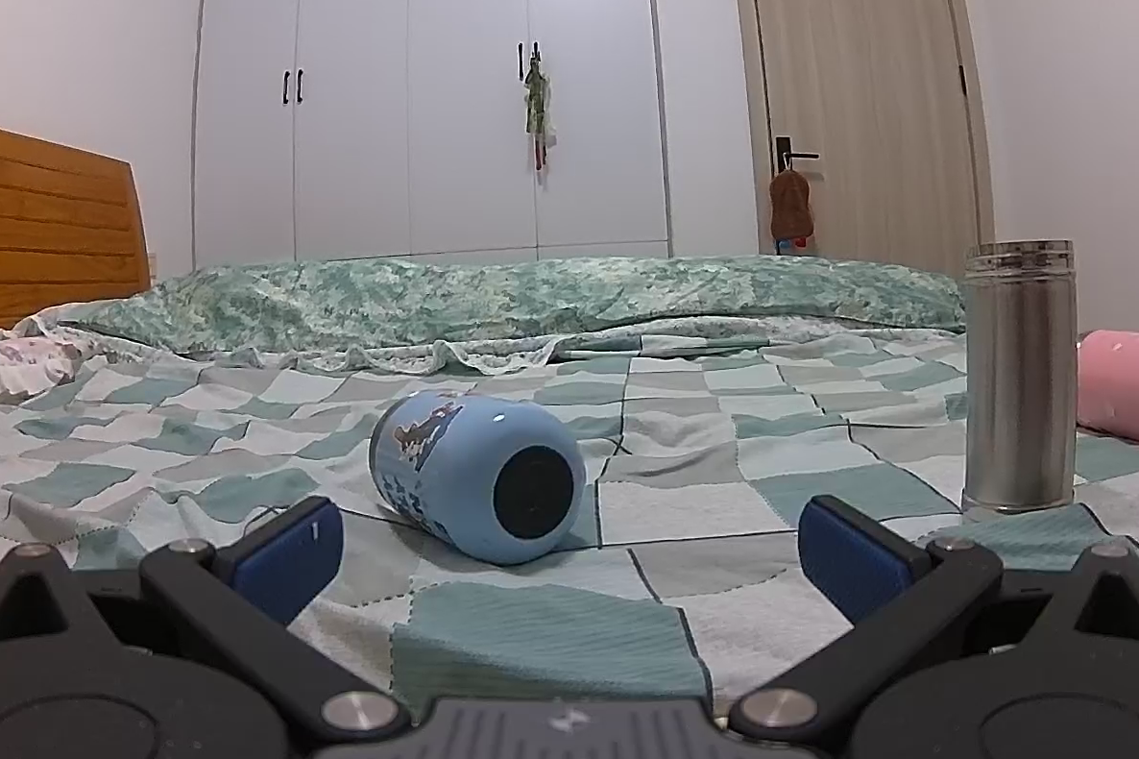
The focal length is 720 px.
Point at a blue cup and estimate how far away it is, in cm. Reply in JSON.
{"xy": [477, 475], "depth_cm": 32.5}
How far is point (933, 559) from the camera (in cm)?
9.4
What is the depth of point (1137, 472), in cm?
34.5
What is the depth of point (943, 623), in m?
0.073
